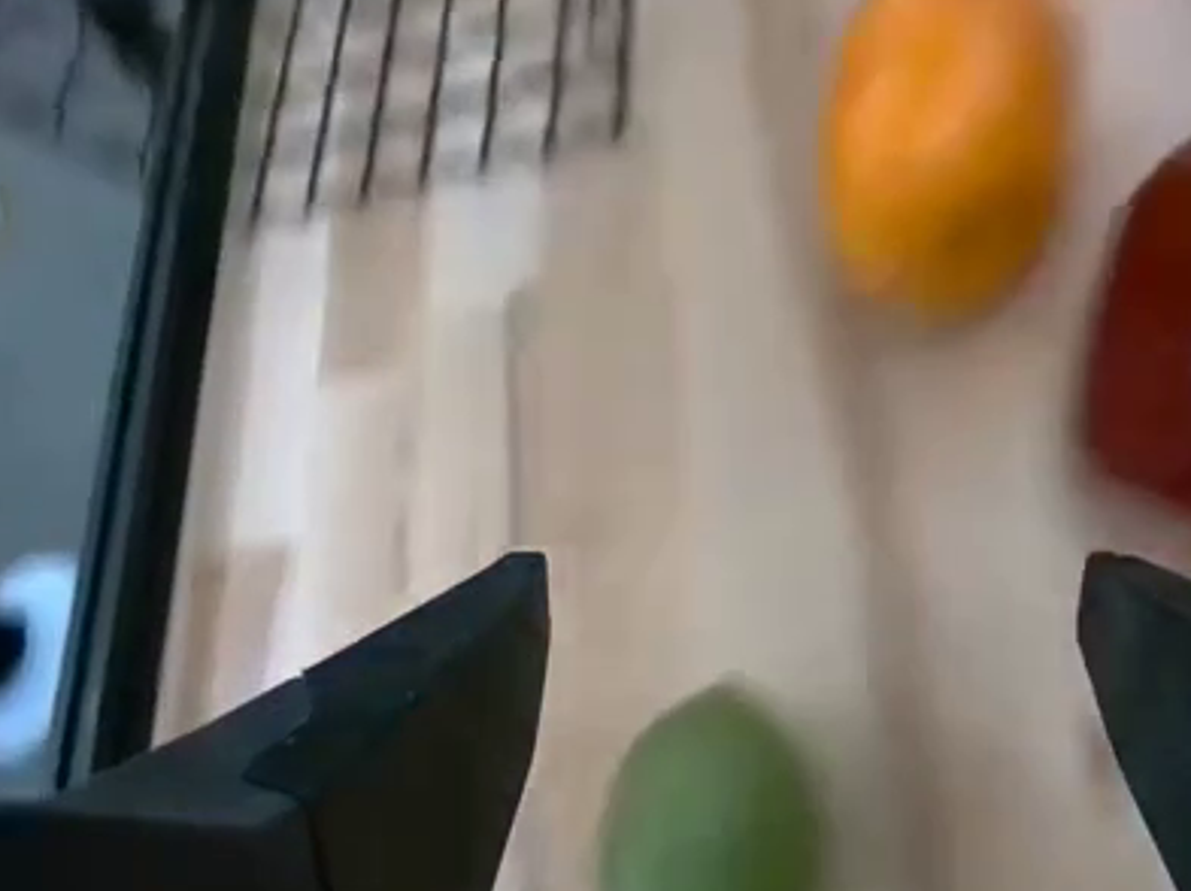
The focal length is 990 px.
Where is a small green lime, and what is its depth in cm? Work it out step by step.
Position in the image: (707, 837)
Endpoints: (604, 819), (825, 819)
Span in the image = 825 - 604 = 221 px
Real span: about 4.7 cm
Distance from the camera = focal length * real span / span in the image = 990 * 4.7 / 221 = 21.1 cm
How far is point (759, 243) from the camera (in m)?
0.28
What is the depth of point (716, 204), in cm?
29.1
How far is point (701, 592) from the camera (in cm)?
25.2
